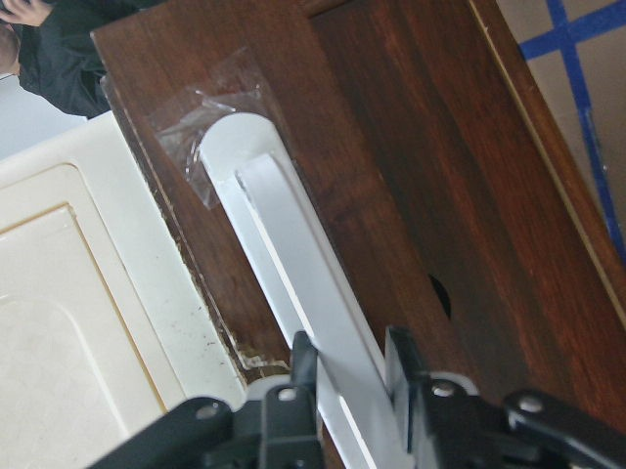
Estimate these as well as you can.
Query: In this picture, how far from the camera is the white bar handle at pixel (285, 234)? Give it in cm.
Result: 14.1cm
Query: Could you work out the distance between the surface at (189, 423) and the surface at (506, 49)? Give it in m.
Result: 0.237m
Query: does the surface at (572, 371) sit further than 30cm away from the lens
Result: No
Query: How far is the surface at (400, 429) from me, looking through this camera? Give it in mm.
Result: 136mm
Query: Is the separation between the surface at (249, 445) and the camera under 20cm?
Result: Yes
